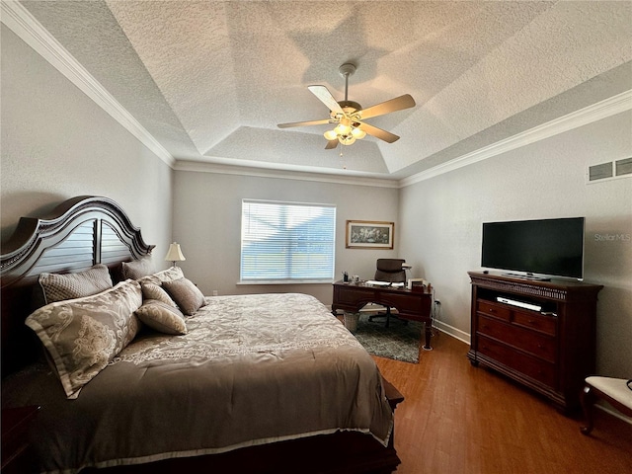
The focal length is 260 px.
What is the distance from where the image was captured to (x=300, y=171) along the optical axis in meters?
4.71

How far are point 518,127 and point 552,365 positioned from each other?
2.33m

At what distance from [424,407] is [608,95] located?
3011 mm

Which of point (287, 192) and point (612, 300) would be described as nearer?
point (612, 300)

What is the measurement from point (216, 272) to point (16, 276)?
10.3ft

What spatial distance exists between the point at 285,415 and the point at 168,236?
12.0 feet

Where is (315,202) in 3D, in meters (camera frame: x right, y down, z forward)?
(-0.01, -0.63, 4.93)

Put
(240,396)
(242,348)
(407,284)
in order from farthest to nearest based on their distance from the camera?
(407,284) > (242,348) > (240,396)

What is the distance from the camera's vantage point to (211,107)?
282 cm

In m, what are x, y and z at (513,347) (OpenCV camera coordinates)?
(1.94, 1.08, 2.61)

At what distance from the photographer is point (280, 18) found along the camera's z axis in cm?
180

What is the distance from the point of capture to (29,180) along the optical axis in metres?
1.58

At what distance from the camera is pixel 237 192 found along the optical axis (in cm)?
456

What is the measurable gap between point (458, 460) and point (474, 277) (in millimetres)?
1853

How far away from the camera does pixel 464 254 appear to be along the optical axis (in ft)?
12.4

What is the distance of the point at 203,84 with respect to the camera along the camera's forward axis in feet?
7.82

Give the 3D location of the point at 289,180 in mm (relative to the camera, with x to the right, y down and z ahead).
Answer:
(-474, -1029, 4797)

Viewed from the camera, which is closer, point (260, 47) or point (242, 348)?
point (242, 348)

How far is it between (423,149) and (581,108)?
5.18 feet

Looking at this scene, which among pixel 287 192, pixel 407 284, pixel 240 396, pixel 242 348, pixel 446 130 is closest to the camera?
pixel 240 396

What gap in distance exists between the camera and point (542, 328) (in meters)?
2.35

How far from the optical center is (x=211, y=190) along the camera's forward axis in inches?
176

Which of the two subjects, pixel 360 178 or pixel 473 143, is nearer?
pixel 473 143
